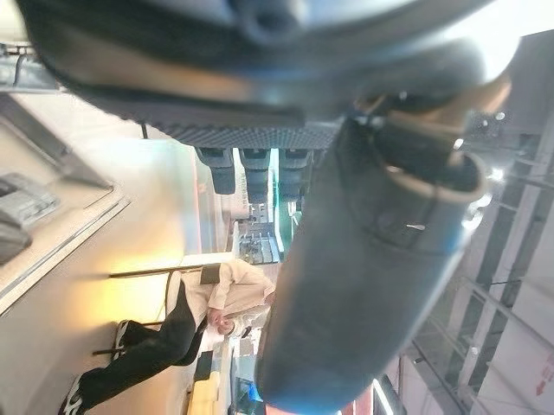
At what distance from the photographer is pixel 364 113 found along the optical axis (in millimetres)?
54

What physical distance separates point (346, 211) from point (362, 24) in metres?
0.035

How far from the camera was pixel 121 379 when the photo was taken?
1093mm

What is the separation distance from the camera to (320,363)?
0.269ft

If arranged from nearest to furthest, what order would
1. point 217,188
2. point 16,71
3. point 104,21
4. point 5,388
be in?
1. point 104,21
2. point 217,188
3. point 16,71
4. point 5,388

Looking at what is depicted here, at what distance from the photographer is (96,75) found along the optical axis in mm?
47

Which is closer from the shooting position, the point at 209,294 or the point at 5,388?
the point at 5,388

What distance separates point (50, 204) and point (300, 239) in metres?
0.627

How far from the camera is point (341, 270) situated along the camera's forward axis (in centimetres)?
6.6

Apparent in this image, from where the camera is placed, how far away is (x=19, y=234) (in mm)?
408

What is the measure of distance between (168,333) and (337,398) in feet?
4.428

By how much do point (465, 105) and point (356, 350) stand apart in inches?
2.63

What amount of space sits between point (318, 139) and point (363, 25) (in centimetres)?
3.2

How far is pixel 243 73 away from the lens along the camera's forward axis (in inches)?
1.88

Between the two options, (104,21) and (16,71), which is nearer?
(104,21)

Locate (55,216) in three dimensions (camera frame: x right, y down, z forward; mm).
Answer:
(-448, -4, 506)

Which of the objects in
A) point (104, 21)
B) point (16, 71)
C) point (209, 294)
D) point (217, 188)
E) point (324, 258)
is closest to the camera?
point (104, 21)

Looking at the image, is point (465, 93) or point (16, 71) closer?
point (465, 93)

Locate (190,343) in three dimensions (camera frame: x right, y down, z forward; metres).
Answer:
(-0.469, 0.595, 1.251)

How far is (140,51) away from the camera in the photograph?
45mm

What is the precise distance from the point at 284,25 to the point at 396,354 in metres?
0.085

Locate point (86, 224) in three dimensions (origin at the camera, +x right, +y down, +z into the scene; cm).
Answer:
(-42.7, 1.2, 55.5)

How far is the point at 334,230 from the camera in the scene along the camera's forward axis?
63mm
